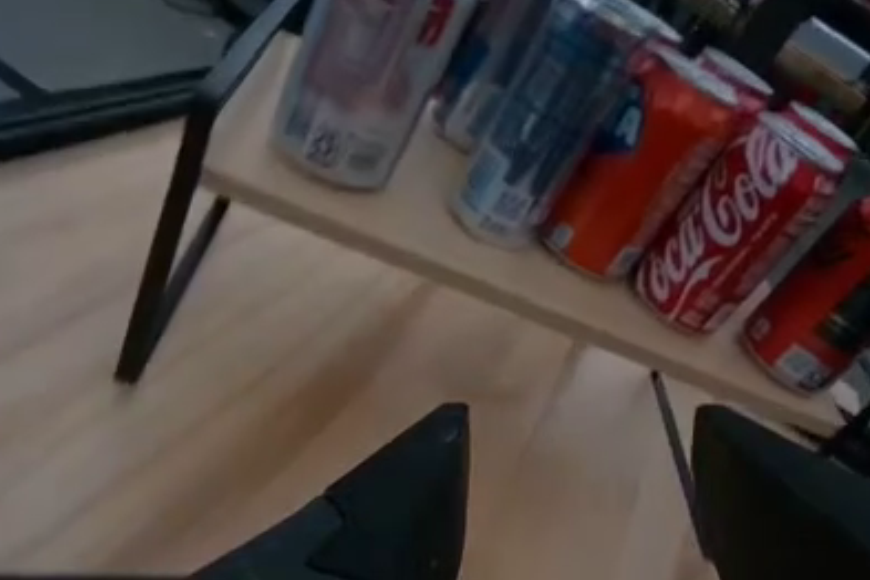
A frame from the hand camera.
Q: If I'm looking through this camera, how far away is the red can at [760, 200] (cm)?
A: Roughly 37.3 centimetres.
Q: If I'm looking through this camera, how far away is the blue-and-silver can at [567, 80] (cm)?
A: Roughly 34.1 centimetres.
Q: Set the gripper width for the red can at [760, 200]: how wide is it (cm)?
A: Maybe 5.8 centimetres.
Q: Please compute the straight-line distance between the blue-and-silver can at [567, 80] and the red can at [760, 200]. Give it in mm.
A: ~119 millimetres
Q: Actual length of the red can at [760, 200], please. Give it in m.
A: I'd put the red can at [760, 200] at 0.124 metres.
